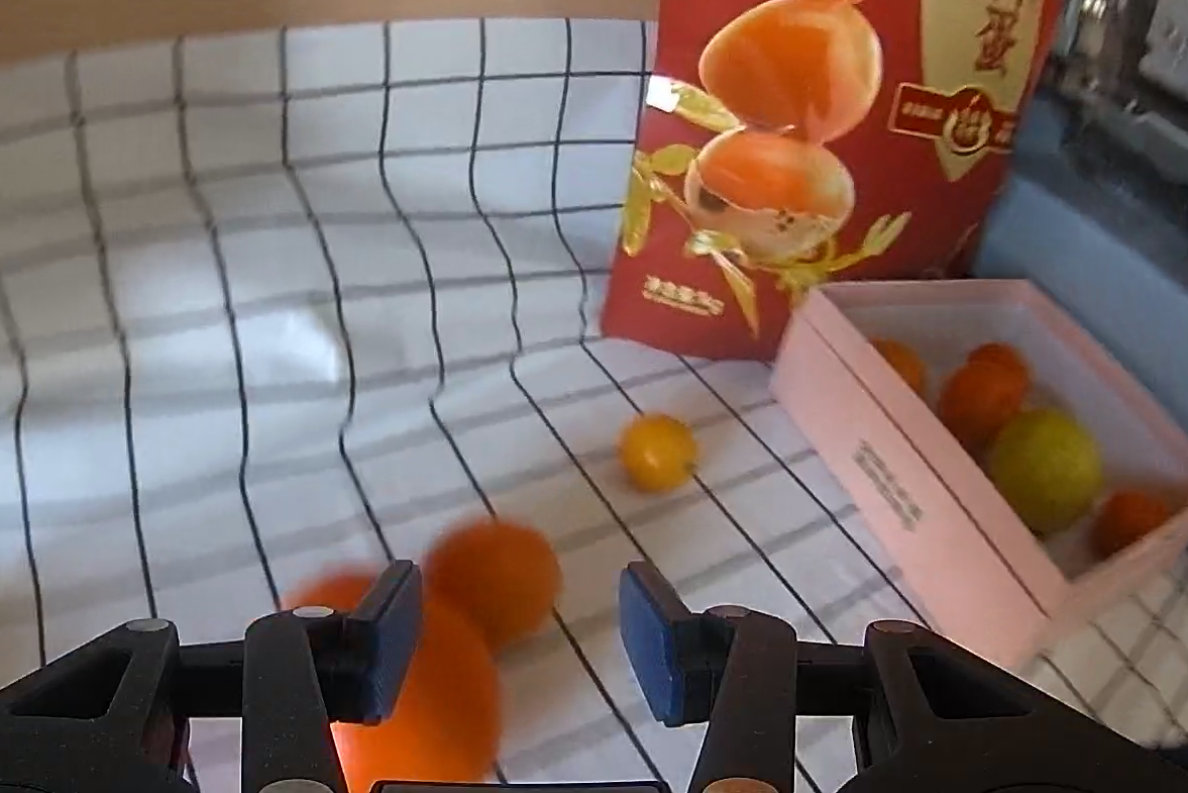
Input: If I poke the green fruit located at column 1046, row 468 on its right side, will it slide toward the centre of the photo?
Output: yes
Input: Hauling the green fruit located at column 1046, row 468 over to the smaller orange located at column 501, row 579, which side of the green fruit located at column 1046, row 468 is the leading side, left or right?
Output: left
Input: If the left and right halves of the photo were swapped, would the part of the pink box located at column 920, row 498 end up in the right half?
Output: no
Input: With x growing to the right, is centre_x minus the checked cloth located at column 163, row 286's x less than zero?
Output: no
